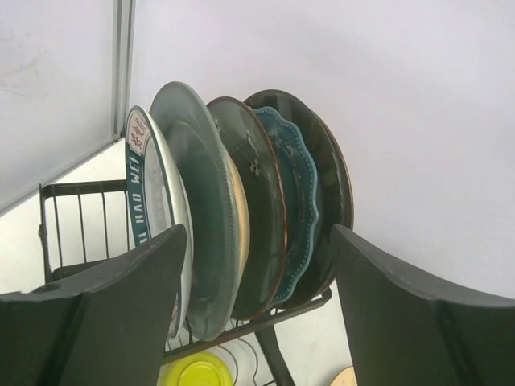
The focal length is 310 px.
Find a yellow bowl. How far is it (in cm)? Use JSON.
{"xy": [201, 369], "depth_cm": 41.2}
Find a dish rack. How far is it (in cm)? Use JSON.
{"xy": [113, 200], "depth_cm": 65.1}
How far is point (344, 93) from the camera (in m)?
0.594
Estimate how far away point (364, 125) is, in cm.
61.4
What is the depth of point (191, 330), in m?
0.266
